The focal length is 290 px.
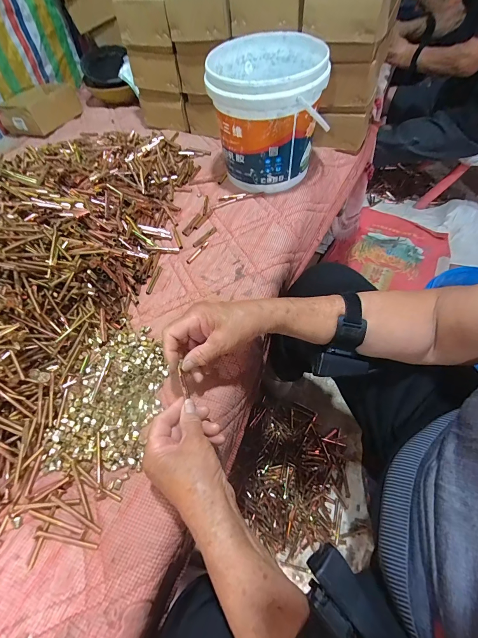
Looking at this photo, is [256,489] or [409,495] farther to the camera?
[256,489]

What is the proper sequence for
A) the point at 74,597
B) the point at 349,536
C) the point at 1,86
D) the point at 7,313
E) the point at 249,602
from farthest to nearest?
1. the point at 1,86
2. the point at 349,536
3. the point at 7,313
4. the point at 74,597
5. the point at 249,602

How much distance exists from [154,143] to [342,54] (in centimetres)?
42.7

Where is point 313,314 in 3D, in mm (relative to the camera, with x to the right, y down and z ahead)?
(92, -6, 367)

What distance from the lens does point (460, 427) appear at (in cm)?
30.3

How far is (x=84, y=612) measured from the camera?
27.6 centimetres

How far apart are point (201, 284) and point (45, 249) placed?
0.810 feet

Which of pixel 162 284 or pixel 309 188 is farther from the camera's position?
pixel 309 188

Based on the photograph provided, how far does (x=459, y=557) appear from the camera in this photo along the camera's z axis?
25.1cm

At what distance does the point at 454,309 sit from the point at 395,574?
11.73 inches

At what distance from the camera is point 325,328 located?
36.7 centimetres

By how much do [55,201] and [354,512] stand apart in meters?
0.92

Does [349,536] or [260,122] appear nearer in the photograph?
[260,122]

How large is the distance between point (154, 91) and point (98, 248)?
502 millimetres

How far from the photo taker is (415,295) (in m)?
0.38

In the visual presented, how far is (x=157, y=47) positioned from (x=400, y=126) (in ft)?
2.84

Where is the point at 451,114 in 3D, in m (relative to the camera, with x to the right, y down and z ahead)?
(0.730, -0.702, 1.008)

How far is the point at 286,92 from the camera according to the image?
1.469 ft

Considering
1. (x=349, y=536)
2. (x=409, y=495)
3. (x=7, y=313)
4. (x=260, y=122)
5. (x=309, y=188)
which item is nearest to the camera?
(x=409, y=495)

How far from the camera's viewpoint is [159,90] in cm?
70.1

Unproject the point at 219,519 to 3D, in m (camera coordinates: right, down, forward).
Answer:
(-0.016, 0.169, 0.248)

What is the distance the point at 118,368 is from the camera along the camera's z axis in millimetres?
396

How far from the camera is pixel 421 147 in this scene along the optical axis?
1.07 meters
